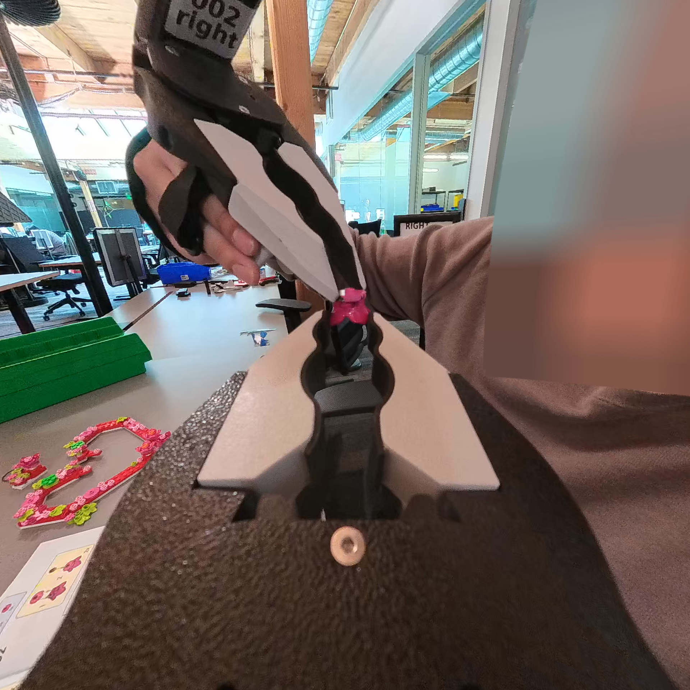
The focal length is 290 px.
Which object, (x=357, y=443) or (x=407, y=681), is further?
(x=357, y=443)

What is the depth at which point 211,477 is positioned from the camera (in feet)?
0.210

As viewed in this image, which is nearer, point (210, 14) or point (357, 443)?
point (210, 14)

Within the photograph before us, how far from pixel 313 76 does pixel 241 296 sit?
5613 mm

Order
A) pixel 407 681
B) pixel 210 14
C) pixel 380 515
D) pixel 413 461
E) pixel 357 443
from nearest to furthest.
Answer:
1. pixel 407 681
2. pixel 413 461
3. pixel 210 14
4. pixel 380 515
5. pixel 357 443

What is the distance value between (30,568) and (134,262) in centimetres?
190.0

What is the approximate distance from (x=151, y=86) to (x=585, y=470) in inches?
12.99

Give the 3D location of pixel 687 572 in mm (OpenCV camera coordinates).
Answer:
(187, 124, 158)

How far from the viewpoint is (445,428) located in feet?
0.250

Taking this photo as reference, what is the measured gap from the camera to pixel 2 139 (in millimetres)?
4447

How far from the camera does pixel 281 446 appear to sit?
0.071m

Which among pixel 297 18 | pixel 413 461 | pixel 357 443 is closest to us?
pixel 413 461

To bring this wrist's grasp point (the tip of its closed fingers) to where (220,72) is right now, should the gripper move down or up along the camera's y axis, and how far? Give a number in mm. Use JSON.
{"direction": "up", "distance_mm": 137}

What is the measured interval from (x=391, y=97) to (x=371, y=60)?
0.455m

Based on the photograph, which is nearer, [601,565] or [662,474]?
[601,565]

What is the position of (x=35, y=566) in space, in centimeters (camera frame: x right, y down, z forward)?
(-31.8, 22.8, 29.8)

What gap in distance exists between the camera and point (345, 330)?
149.5 cm

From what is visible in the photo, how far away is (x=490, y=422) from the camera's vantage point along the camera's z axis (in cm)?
7.8

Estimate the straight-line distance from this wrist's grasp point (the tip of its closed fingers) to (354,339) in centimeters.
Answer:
148.5

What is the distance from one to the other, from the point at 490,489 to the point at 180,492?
66 mm

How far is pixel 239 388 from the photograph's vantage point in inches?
3.46

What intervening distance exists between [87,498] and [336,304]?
0.442 m

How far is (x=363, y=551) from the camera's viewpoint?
0.050 metres

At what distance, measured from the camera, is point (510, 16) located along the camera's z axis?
5.326 feet

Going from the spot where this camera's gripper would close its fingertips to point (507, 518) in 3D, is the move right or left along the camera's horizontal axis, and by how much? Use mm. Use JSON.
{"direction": "right", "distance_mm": 32}

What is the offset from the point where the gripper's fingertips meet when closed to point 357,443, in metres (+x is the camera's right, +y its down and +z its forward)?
(0.020, 0.177, 0.324)

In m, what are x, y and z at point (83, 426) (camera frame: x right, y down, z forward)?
(-0.457, 0.143, 0.507)
